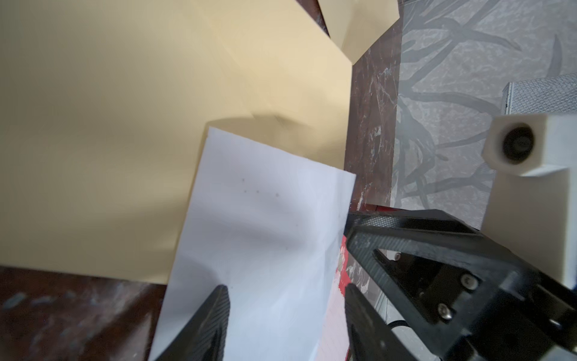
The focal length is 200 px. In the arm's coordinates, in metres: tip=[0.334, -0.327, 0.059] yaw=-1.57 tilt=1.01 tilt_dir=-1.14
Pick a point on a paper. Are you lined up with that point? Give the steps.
Paper: pixel (263, 229)
Spot straight below the gripper: (241, 272)
Gap right in the image ≈ 0.011 m
Gap up in the image ≈ 0.021 m
Image right, in the arm's axes = (cos(yaw), sin(yaw)) = (cos(-1.57), sin(-1.57)) = (0.001, -1.000)
Image up, in the arm's axes = (-sin(yaw), cos(yaw)) = (1.000, 0.001)
Move = gap right × image right + gap up × image up = 0.011 × (0.001, -1.000) + 0.021 × (1.000, 0.001) = (0.021, -0.011) m
Target = tip + move = (0.334, -0.327) + (0.021, -0.011) = (0.355, -0.338) m
Length of the move = √(0.021² + (-0.011)²) = 0.024 m
Lined up (within 0.02 m)? 0.024 ≥ 0.02, so no
